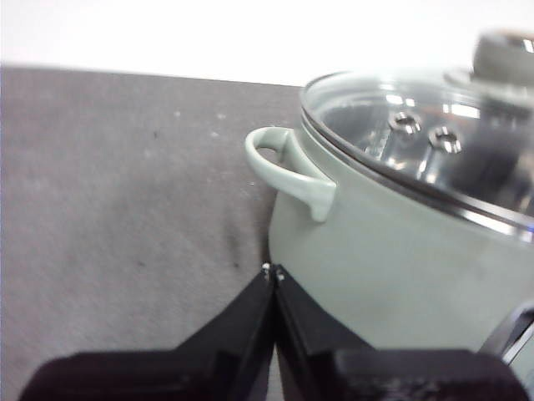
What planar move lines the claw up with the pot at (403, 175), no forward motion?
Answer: right: 2.2 inches; up: 0.9 inches
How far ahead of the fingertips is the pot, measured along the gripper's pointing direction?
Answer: approx. 2.3 inches
